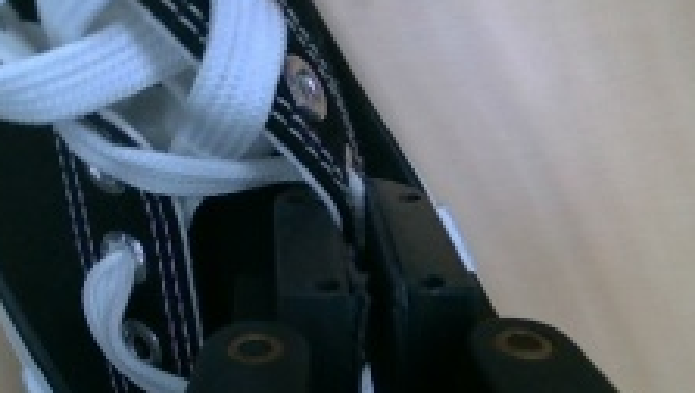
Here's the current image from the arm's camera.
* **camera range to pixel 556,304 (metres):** 0.23
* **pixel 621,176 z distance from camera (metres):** 0.22
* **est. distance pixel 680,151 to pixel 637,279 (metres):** 0.04
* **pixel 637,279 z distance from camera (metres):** 0.23
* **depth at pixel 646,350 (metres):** 0.24
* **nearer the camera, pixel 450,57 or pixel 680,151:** pixel 450,57
